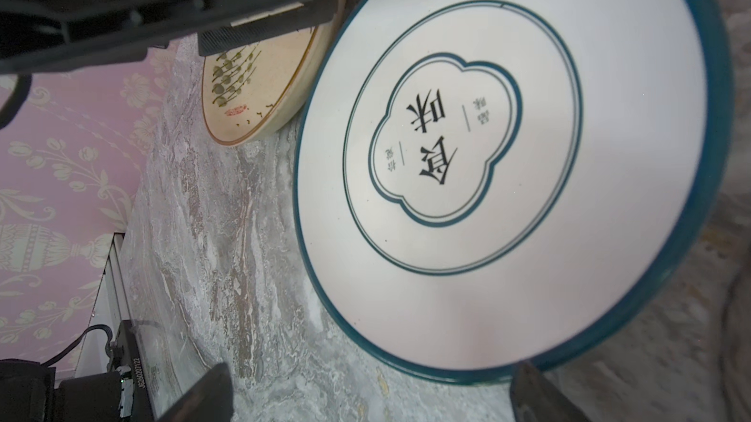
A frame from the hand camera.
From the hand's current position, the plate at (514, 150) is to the right.
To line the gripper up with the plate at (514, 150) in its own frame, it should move 6 centimeters to the right and 5 centimeters up.
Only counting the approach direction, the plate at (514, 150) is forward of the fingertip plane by 6 centimeters.
